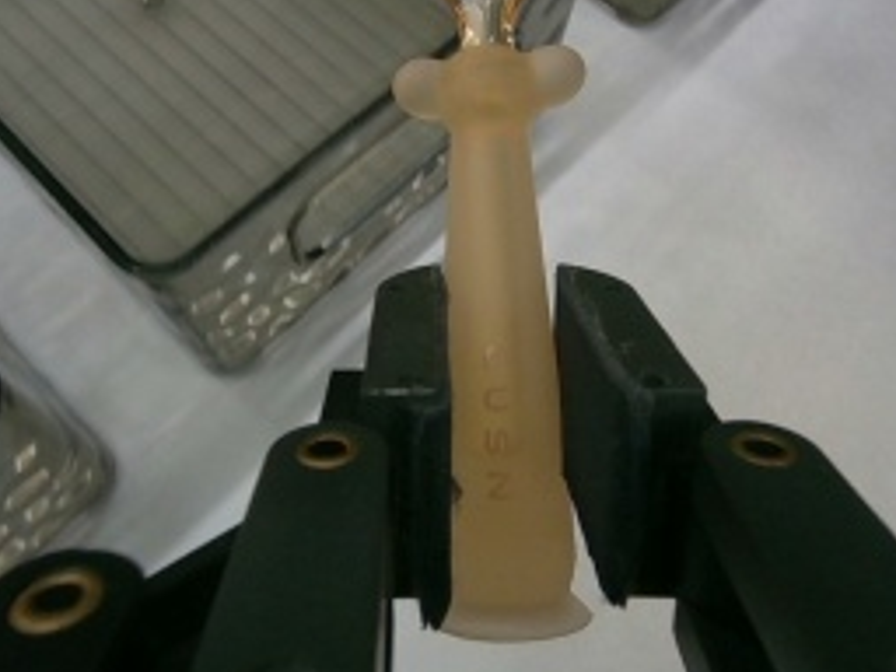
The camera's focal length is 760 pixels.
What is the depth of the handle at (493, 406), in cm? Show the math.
Actual span ≈ 6.7 cm
Edge pixels: (489, 47), (497, 638)
Span in the image = √((497 - 489)² + (638 - 47)²) = 591 px
Depth = focal length × actual span / span in the image = 760 × 6.7 / 591 = 8.6 cm
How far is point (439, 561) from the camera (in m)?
0.076
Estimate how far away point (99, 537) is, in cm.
20.4
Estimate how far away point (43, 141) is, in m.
0.250
